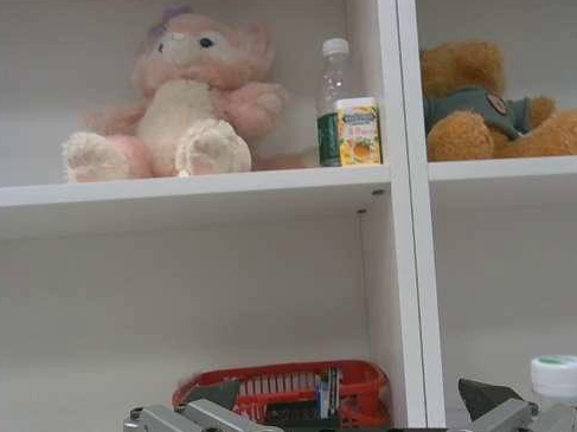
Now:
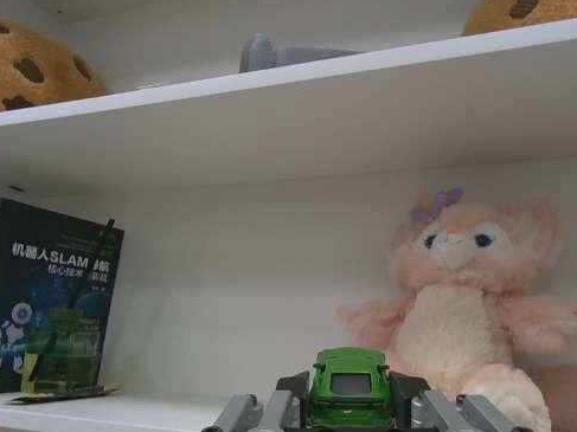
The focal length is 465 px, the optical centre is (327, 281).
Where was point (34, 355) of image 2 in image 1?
out of view
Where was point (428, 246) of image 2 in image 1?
[160, 50]
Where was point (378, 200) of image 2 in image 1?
[121, 26]
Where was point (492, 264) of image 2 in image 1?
[214, 62]
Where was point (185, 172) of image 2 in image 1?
out of view
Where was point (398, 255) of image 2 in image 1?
[138, 64]
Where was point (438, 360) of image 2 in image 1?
[170, 135]
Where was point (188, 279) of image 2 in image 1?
out of view
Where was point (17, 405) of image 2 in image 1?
out of view
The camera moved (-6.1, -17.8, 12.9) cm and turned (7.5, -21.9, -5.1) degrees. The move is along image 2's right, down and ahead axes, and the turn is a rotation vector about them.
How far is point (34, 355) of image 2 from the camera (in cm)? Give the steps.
In image 1: out of view, so can't triangulate
Depth ~ 63.7 cm
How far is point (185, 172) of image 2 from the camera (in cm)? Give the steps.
In image 1: out of view, so can't triangulate
Depth ~ 67.2 cm
